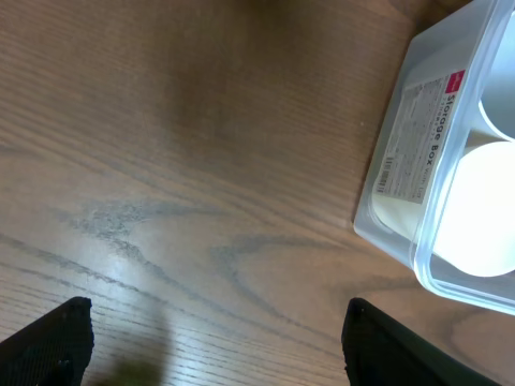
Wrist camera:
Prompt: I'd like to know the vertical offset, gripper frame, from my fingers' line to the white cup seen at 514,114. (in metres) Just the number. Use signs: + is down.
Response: -0.023

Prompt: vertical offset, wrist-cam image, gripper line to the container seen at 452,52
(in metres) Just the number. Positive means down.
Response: -0.058

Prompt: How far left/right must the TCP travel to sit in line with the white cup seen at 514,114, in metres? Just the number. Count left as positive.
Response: -0.185

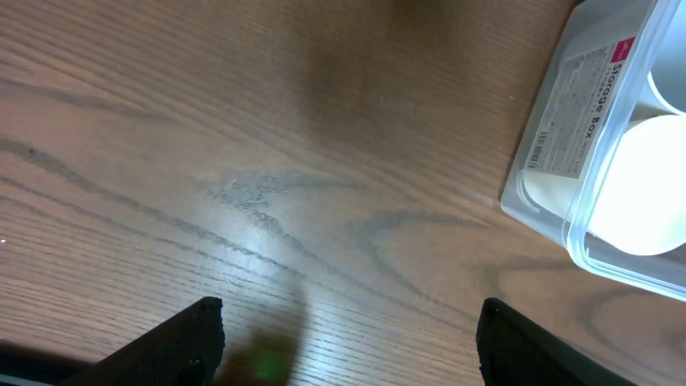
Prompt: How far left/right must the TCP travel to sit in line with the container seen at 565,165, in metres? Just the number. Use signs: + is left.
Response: -0.127

